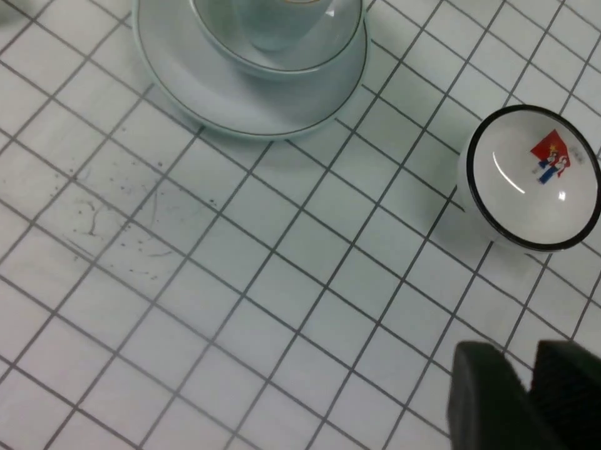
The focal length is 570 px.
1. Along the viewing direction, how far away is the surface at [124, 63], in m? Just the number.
0.431
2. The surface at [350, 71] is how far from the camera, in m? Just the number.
0.459
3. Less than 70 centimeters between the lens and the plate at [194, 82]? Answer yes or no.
yes
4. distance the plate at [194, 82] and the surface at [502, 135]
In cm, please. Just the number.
24.2
